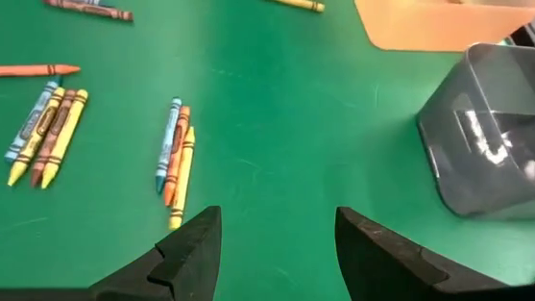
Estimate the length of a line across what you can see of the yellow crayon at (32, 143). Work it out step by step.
True size ≈ 9.2 cm
Endpoints: (9, 185), (63, 88)
Size in the image = √((63 − 9)² + (185 − 88)²) = 111 px
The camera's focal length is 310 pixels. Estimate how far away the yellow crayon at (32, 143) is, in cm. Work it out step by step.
Depth = focal length × true size / size in the image = 310 × 9.2 / 111 = 25.7 cm
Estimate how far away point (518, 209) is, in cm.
25.1
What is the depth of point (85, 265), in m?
0.217
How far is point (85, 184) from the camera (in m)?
0.243
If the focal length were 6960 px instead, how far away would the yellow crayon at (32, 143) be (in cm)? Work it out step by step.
Depth = focal length × true size / size in the image = 6960 × 9.2 / 111 = 576.9 cm
